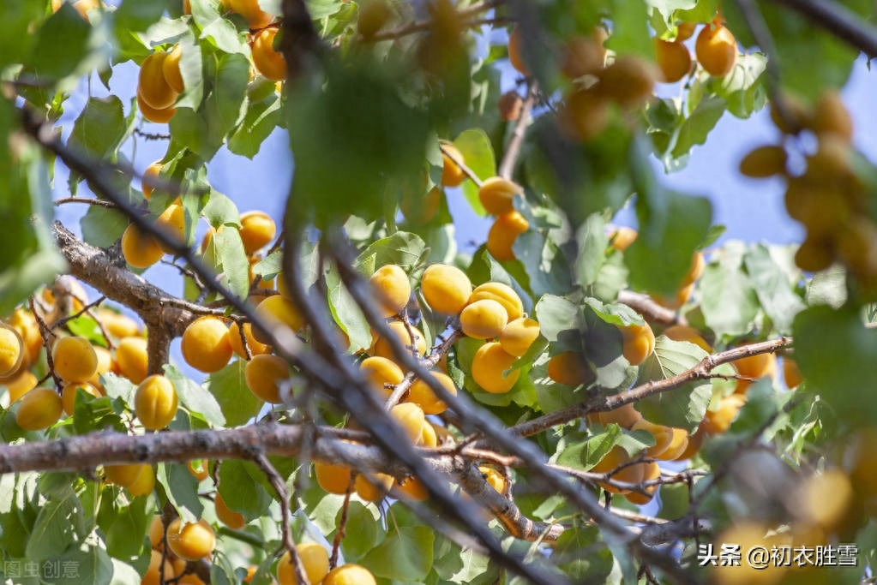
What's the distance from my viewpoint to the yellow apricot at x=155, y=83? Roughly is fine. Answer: It's roughly 126 cm from the lens.
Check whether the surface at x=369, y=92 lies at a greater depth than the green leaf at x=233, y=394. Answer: no
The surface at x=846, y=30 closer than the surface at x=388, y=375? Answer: yes
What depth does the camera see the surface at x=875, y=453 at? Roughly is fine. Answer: The depth is 82 cm.
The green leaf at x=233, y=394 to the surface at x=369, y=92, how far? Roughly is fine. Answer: The distance is about 61 cm.
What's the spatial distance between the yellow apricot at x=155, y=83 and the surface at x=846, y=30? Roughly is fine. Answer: My estimate is 69 cm.
